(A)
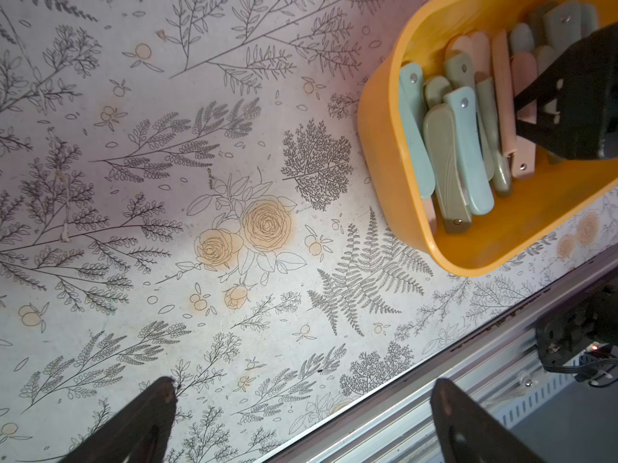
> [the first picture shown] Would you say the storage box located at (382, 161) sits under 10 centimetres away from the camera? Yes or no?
no
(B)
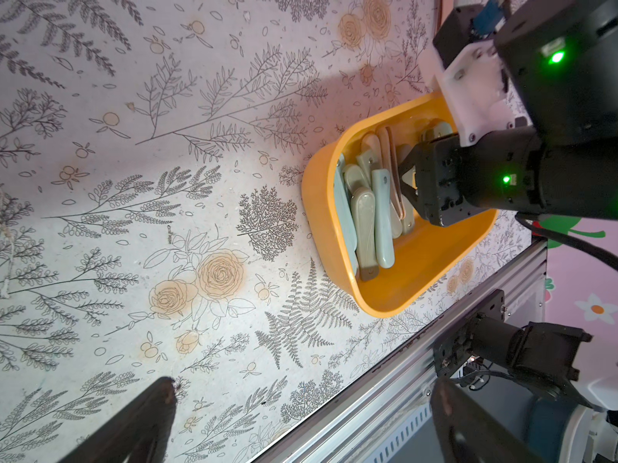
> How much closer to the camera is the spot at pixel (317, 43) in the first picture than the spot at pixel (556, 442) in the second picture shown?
34.4 centimetres
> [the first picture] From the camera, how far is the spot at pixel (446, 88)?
20.2 centimetres
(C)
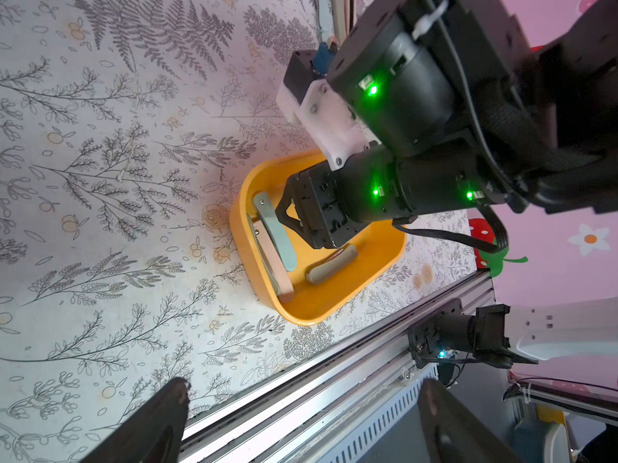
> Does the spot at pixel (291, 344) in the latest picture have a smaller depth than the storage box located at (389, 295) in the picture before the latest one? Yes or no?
no
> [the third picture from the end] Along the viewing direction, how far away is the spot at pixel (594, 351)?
33.6 centimetres
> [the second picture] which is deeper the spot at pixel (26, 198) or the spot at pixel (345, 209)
the spot at pixel (345, 209)
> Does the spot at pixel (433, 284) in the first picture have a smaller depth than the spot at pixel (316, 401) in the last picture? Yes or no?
yes
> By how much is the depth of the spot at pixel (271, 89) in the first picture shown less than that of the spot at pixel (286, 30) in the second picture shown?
4.0 centimetres
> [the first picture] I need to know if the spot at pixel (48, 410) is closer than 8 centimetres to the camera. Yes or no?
no
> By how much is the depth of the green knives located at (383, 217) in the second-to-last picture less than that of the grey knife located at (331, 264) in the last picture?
9.7 centimetres
